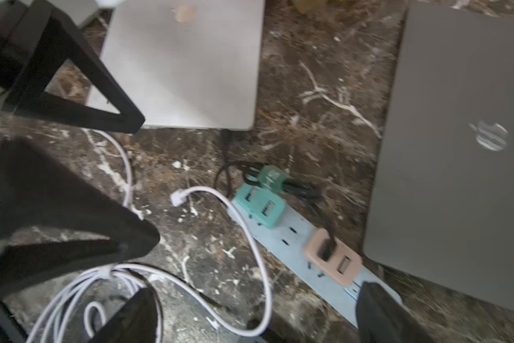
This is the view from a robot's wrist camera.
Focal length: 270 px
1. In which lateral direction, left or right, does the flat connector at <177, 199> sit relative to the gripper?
left
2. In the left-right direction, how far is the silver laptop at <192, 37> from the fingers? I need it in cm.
9.0 cm left
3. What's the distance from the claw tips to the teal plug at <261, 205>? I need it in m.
0.129 m
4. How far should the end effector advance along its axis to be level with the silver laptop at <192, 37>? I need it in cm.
31.2 cm
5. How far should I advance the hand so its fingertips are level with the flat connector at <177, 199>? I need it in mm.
176 mm
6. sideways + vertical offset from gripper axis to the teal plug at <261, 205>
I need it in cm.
0.1 cm right and 5.5 cm down
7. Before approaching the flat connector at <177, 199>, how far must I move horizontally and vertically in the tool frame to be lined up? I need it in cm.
9.1 cm left and 9.5 cm down
